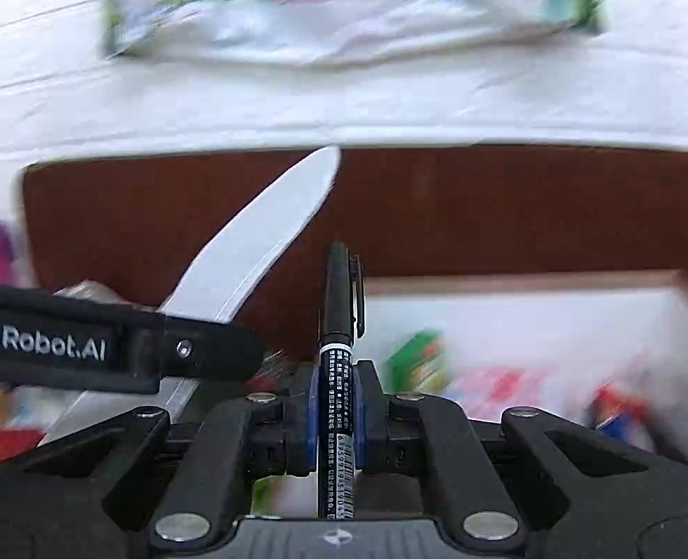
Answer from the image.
Need depth of pixel (585, 125) from the camera. Use centimeters. Leave out the unit. 41.9
For this image, determine the depth of pixel (53, 172). Use centimeters. Leave out the unit. 49.4
Looking at this photo, what's the depth of pixel (173, 285)? Use centimeters. Leave out the unit. 50.2
Give me the depth of pixel (349, 60). Use centimeters. Leave out the unit. 41.5
Which is the more distant of pixel (432, 15) and pixel (126, 130)? pixel (126, 130)
depth from camera for pixel (203, 14)
Use centimeters. Leave out the unit. 40.8
What is the distance between pixel (585, 125) and pixel (173, 285), measured point to point? Use centimeters. Leave out the unit. 41.7
